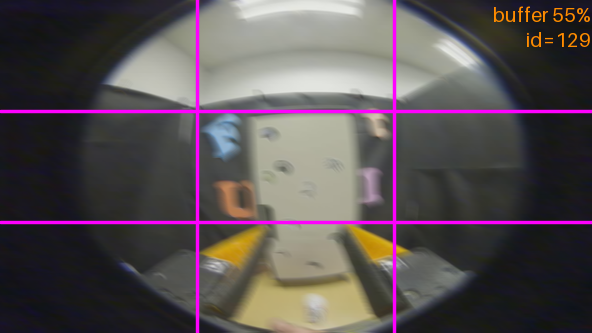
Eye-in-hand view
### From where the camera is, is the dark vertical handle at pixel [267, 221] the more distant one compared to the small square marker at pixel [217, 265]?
Yep.

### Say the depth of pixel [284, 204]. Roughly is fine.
Approximately 20 inches.

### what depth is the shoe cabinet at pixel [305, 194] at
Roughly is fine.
Approximately 20 inches.

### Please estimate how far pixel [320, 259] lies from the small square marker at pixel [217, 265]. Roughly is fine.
Approximately 24 inches.

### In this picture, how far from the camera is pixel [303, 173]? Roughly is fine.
Approximately 20 inches.

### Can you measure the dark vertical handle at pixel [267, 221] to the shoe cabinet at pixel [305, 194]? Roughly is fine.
Approximately 7 inches.

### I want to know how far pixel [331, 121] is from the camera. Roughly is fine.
Approximately 20 inches.

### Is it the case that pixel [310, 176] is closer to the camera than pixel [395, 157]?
Yep.

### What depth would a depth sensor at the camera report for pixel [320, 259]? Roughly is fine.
Approximately 21 inches.

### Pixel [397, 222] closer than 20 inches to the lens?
Nope.

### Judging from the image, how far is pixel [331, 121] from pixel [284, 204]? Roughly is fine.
Approximately 15 inches.

